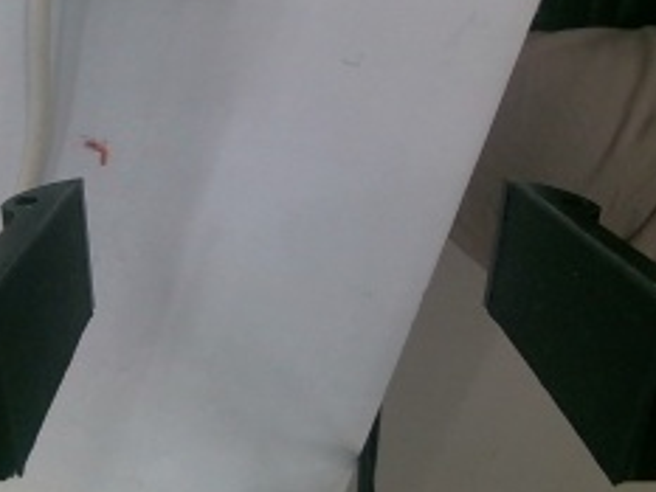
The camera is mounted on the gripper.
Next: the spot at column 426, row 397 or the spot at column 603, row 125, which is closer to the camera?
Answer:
The spot at column 603, row 125.
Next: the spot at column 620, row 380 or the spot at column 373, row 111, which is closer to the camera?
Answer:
The spot at column 620, row 380.
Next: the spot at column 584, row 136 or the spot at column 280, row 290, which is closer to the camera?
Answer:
The spot at column 280, row 290.
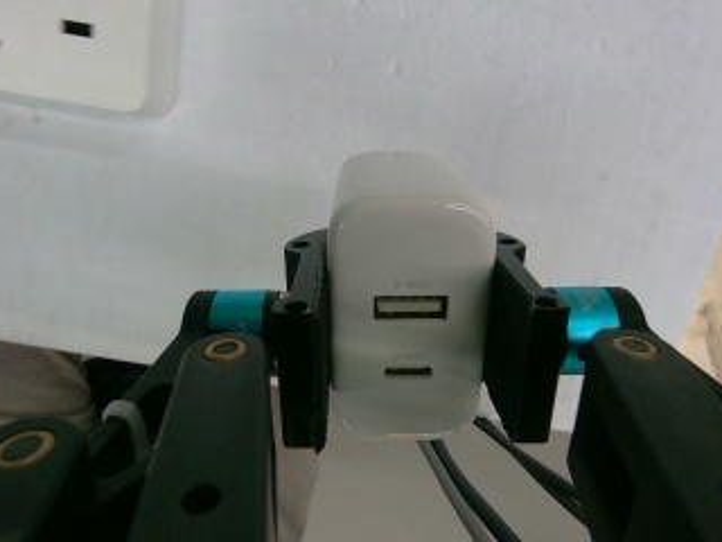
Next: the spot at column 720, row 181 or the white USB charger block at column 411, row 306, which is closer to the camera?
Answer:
The white USB charger block at column 411, row 306.
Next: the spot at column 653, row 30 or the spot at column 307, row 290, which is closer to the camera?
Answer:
The spot at column 307, row 290.
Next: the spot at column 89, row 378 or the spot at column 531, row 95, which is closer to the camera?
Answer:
The spot at column 531, row 95.
